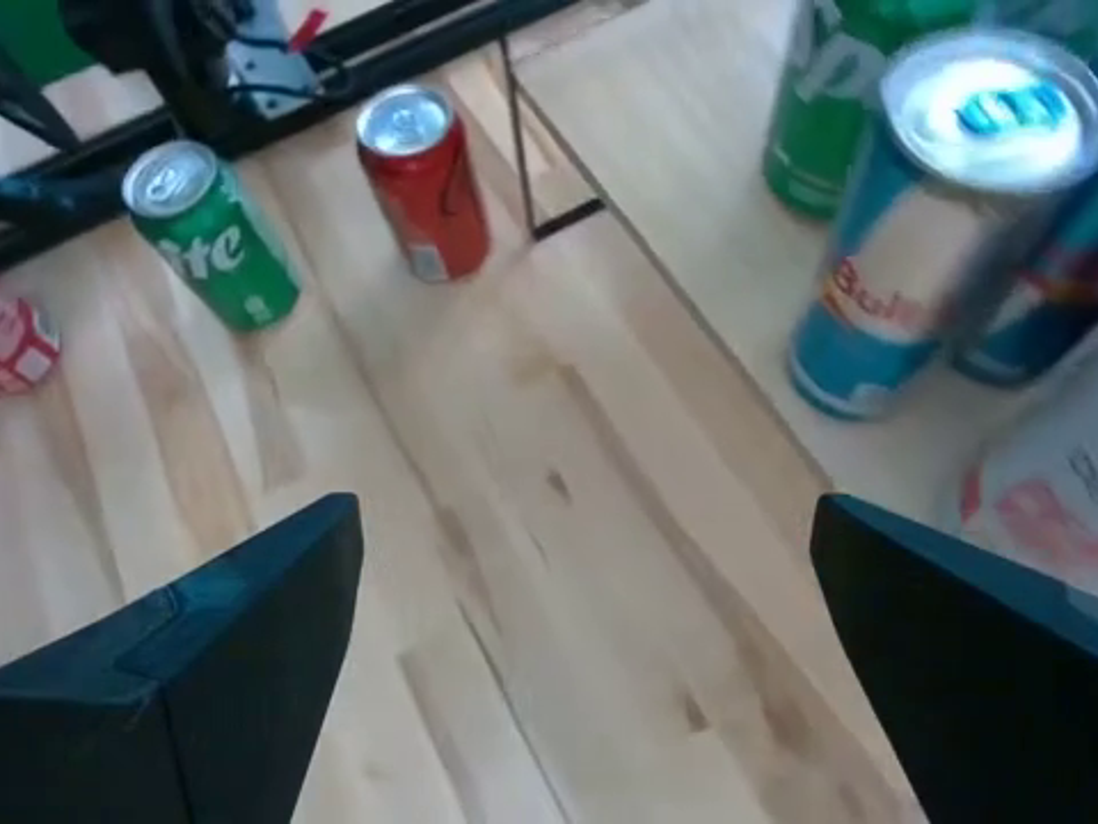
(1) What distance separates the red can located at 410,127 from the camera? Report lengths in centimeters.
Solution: ~41.7 cm
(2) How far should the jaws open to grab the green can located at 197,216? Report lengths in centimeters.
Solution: ~6.1 cm
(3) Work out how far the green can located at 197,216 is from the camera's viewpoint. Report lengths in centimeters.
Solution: ~41.5 cm
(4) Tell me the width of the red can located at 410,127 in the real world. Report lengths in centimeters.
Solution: ~5.7 cm
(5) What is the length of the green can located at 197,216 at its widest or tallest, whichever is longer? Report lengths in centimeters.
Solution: ~12.5 cm
